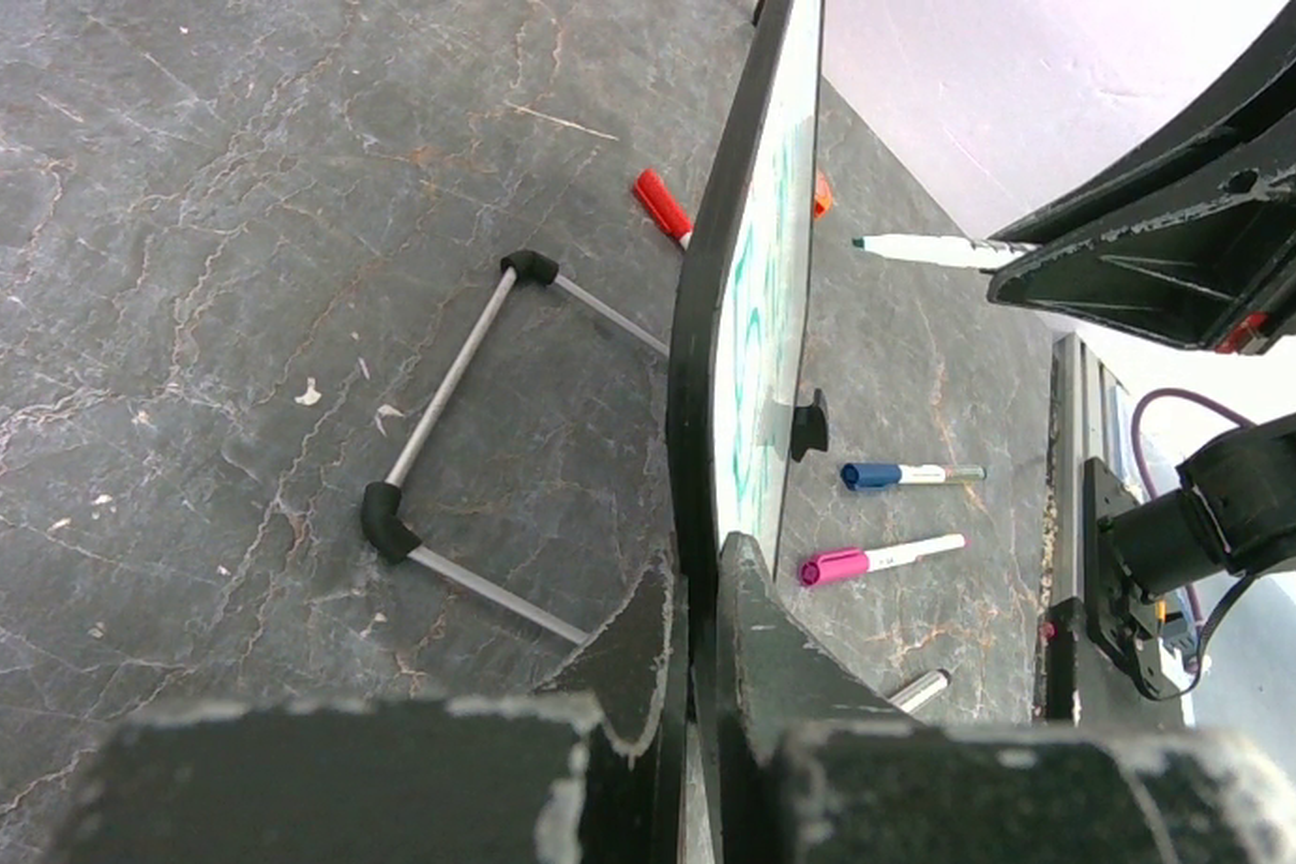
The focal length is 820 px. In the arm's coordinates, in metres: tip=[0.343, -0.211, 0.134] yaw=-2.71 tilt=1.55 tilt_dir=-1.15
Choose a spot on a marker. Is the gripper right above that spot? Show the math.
Marker: pixel (841, 563)
Spot straight below the gripper: (452, 743)
Offset right in the picture ~ 0.160 m
Offset up in the picture ~ 0.111 m
Picture right, in the arm's axes = (cos(yaw), sin(yaw)) = (cos(-2.71), sin(-2.71)) = (-0.908, -0.418)
Picture up, in the arm's axes = (-sin(yaw), cos(yaw)) = (0.418, -0.908)
Move = offset right * picture right + offset up * picture up = 0.160 * (-0.908, -0.418) + 0.111 * (0.418, -0.908) = (-0.099, -0.168) m
Goal = tip + move = (0.343, -0.211) + (-0.099, -0.168) = (0.244, -0.379) m
Length of the move = sqrt((-0.099)**2 + (-0.168)**2) = 0.195 m
Lined up (within 0.02 m)? 0.195 >= 0.02, so no
